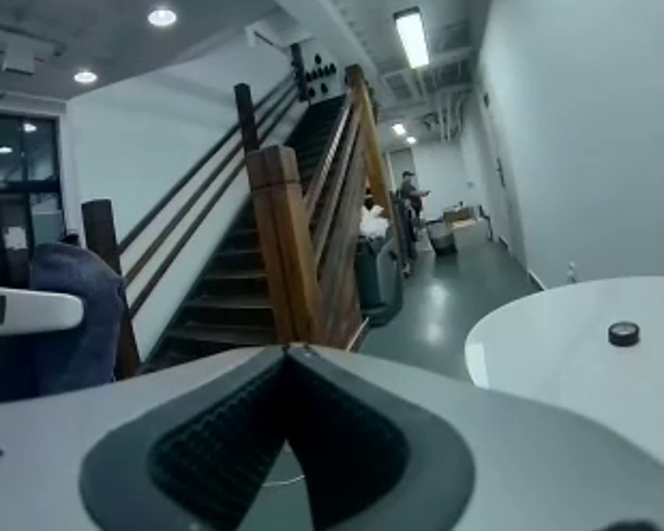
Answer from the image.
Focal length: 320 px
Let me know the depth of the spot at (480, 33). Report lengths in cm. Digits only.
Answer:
231.4
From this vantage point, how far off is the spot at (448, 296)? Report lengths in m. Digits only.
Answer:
2.925
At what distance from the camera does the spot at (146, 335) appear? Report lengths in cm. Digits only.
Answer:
207.6
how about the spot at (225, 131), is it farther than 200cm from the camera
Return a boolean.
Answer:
True
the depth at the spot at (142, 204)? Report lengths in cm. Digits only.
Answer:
209.6
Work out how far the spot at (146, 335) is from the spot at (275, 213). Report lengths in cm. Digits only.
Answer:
153.6
